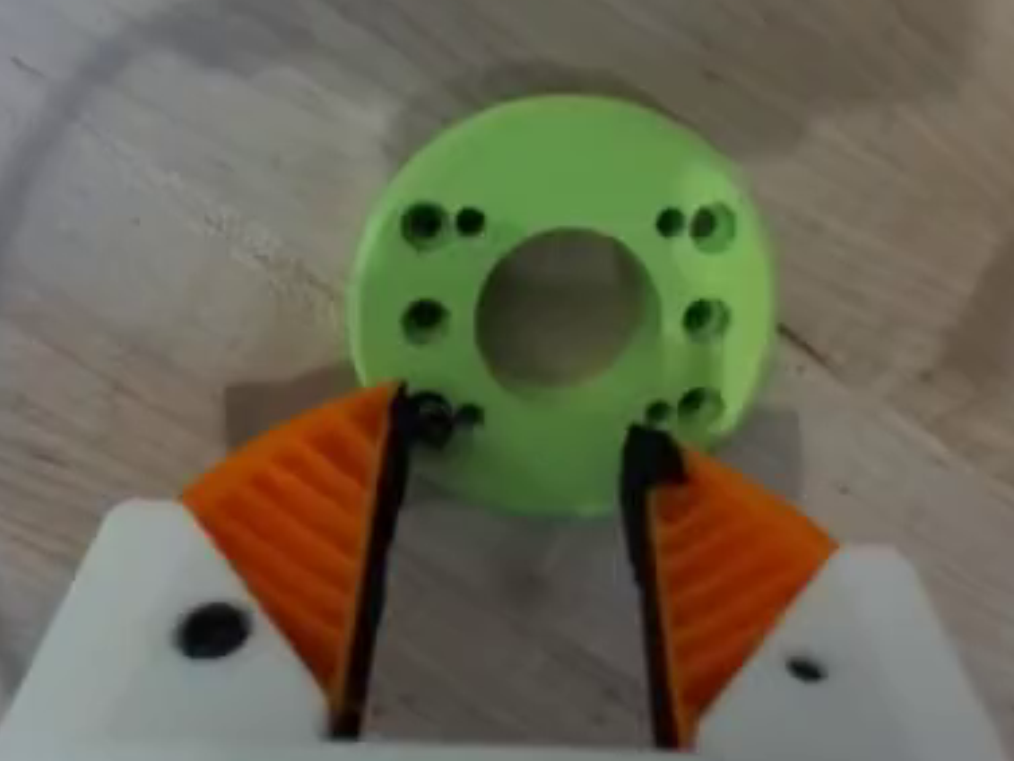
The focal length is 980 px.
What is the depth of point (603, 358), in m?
0.22
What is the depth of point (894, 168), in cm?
21.7
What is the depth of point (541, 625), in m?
0.24
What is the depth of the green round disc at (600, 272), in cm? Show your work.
Physical span ≈ 7.7 cm
Edges: (417, 391), (738, 183)
Span in the image = √((738 - 417)² + (391 - 183)²) = 382 px
Depth = focal length × physical span / span in the image = 980 × 7.7 / 382 = 19.8 cm
